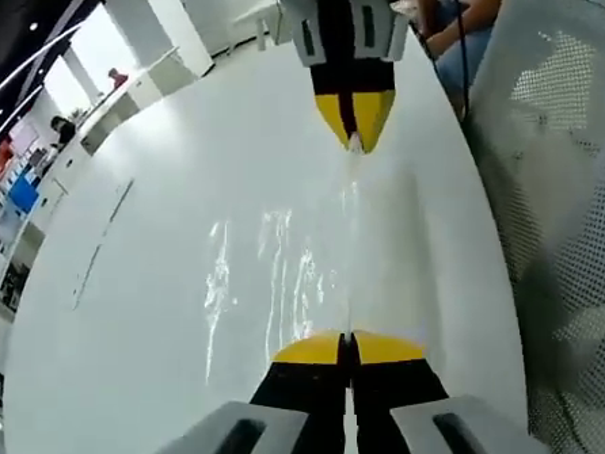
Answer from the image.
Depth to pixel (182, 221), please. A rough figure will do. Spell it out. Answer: thirty-five centimetres
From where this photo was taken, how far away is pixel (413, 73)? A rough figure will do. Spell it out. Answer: thirty-four centimetres
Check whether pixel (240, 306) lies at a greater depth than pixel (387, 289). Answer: yes
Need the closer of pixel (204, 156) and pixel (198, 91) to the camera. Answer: pixel (204, 156)
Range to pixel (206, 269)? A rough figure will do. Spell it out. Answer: twenty-eight centimetres
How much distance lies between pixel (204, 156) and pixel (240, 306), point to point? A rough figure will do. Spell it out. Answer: twenty-eight centimetres
